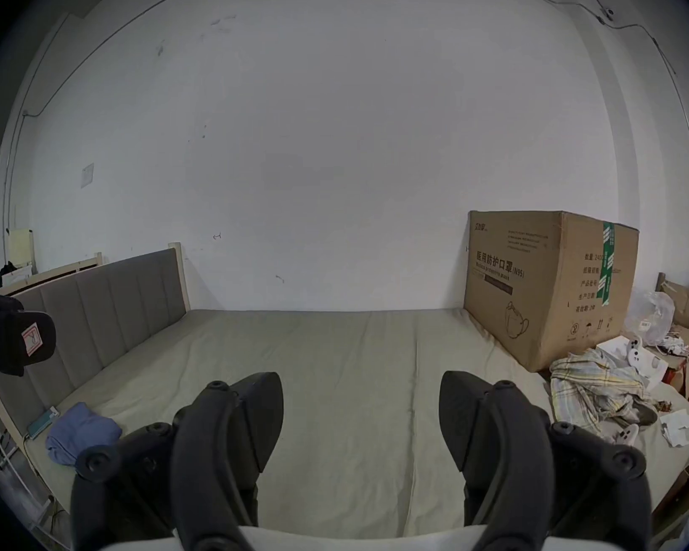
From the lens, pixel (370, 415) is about 49 centimetres away.
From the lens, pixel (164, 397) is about 49 centimetres away.
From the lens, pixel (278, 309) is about 118 centimetres away.
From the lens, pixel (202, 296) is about 119 centimetres away.
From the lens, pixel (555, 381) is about 44 centimetres away.
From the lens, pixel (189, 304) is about 120 centimetres away.
